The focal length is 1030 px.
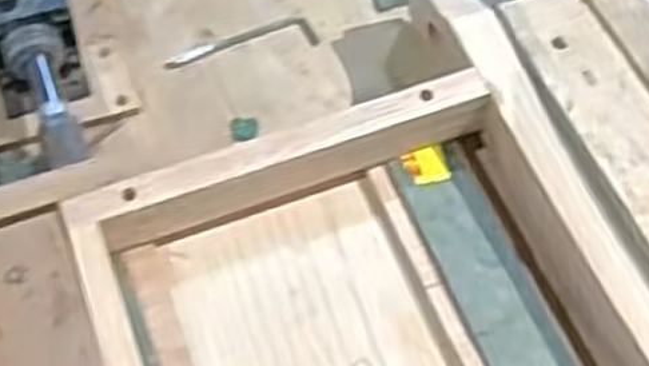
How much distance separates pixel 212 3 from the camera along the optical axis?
763mm

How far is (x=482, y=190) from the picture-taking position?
67.3cm

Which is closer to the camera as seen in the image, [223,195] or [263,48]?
[223,195]

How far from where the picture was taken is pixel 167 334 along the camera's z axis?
0.601m

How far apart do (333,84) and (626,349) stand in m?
0.266

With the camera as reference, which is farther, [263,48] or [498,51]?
[263,48]

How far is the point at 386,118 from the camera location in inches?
24.73

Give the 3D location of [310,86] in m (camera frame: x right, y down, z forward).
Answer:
(-0.010, -0.069, 0.727)

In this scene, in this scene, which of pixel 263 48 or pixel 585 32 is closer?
pixel 585 32

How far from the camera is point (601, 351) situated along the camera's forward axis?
2.066 feet

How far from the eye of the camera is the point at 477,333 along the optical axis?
61.2 cm

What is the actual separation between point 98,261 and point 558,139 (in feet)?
0.925

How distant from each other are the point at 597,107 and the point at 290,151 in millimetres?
193

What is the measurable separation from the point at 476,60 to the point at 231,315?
22.0 cm

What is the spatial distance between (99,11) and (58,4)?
0.089m

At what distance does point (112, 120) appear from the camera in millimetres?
693

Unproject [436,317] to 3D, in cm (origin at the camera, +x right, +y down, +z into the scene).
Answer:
(6.5, 7.9, 62.0)

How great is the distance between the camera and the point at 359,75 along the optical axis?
733 mm

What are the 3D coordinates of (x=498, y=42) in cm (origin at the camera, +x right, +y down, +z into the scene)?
(11.1, -9.0, 65.9)

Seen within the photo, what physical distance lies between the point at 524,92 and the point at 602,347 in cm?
15.9

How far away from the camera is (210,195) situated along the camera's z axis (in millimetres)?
631
